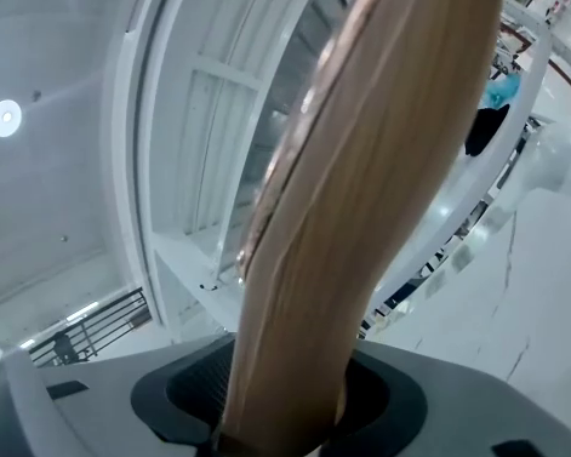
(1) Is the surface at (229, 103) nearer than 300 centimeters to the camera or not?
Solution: yes
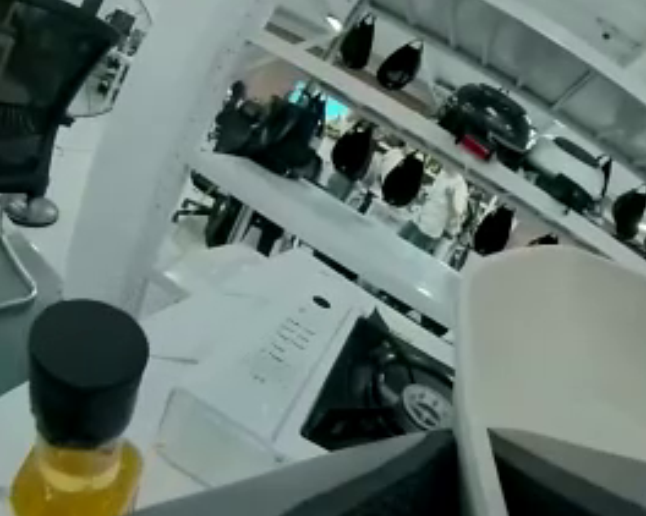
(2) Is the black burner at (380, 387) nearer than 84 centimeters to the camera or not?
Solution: yes
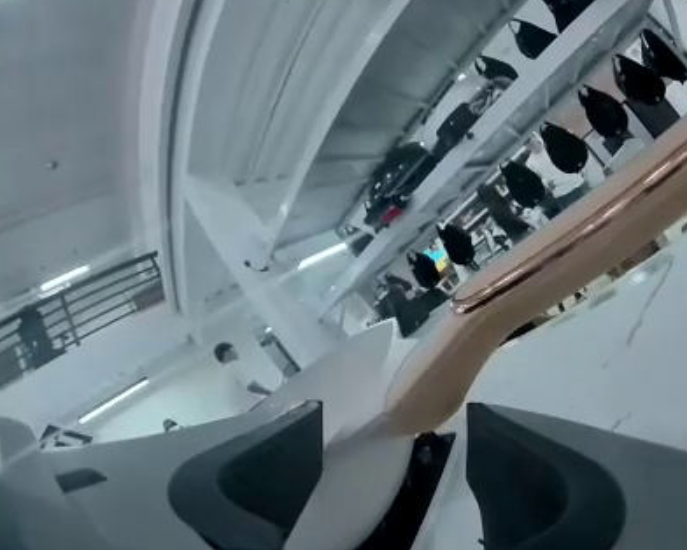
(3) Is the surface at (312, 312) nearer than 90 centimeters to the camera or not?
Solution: no
